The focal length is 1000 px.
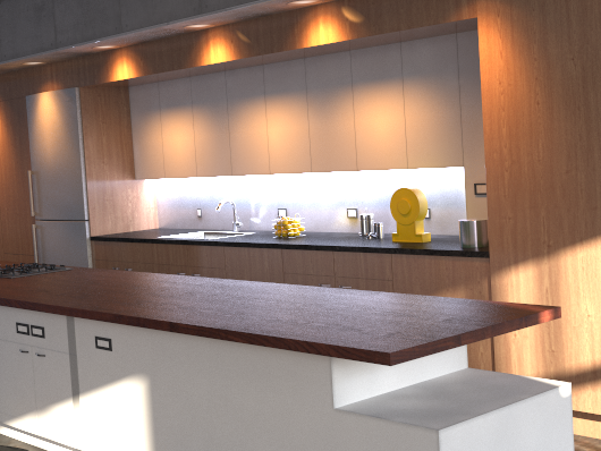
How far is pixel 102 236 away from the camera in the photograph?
924 centimetres

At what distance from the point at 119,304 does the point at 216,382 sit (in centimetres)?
95

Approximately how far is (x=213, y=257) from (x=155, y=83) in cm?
211

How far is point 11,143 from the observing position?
33.6 ft

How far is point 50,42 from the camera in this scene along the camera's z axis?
8.56m

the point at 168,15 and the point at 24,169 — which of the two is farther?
the point at 24,169

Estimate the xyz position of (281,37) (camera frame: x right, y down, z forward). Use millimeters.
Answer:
(-137, -1348, 7198)

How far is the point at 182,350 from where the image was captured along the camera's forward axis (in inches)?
192

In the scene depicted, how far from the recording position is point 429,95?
6989mm

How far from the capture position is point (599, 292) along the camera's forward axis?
18.3 feet

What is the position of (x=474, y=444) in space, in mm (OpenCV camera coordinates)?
(666, 842, 3910)

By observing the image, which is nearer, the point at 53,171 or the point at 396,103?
the point at 396,103

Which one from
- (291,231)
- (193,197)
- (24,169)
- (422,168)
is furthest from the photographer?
(24,169)

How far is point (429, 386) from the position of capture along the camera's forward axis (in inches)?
174

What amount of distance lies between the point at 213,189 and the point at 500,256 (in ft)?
12.3

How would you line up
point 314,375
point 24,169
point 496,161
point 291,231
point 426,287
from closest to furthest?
1. point 314,375
2. point 496,161
3. point 426,287
4. point 291,231
5. point 24,169

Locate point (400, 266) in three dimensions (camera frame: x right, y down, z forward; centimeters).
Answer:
(65, 27, 660)

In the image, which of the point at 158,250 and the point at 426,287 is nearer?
the point at 426,287

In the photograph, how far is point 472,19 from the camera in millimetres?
6096

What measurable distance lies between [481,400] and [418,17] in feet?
9.64

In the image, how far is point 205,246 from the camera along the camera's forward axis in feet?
26.5

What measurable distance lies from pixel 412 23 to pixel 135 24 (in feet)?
7.77

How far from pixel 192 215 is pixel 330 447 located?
5.47m
